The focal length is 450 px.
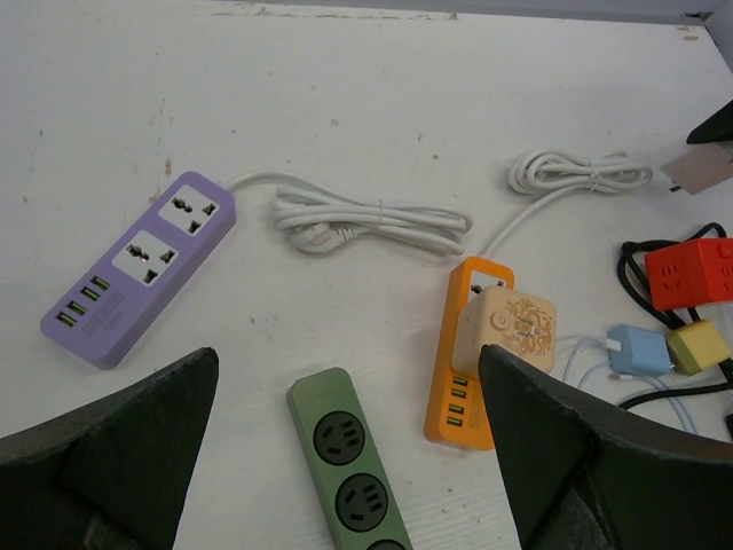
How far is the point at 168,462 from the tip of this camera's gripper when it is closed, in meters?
0.061

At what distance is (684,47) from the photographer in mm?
656

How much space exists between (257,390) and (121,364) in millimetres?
98

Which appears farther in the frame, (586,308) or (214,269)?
(586,308)

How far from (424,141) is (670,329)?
1.051 feet

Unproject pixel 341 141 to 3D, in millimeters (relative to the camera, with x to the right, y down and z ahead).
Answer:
(-31, -135, 438)

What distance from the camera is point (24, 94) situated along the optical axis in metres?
0.373

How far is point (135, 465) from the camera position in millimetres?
93

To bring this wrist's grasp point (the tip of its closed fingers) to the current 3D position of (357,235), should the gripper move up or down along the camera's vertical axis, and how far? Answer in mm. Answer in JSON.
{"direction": "up", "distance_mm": 64}

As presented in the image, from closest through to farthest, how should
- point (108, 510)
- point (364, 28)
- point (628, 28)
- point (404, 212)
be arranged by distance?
point (108, 510) < point (404, 212) < point (364, 28) < point (628, 28)

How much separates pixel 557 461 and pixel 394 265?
0.319 m

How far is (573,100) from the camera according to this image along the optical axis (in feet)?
1.800

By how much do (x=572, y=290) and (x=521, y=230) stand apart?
7.8 centimetres

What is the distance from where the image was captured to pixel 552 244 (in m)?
0.459

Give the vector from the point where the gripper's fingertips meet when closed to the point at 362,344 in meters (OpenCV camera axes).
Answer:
(-0.001, 0.030, 0.223)

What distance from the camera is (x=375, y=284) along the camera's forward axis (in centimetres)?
39.3

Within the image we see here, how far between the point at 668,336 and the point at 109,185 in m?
0.528

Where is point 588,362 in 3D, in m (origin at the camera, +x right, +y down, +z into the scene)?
(0.203, 0.079, 0.420)

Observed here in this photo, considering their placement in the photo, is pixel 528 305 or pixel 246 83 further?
pixel 246 83

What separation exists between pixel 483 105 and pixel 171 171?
34.0 cm

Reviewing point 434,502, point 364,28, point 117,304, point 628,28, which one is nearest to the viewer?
point 117,304

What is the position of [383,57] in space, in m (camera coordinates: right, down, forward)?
(0.010, -0.245, 0.492)

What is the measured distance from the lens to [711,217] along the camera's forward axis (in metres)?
0.537

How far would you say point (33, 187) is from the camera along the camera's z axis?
34.9 cm

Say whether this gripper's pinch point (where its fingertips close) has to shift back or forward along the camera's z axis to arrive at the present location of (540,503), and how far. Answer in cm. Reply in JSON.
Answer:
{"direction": "back", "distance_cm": 5.0}

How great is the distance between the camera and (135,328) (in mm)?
312
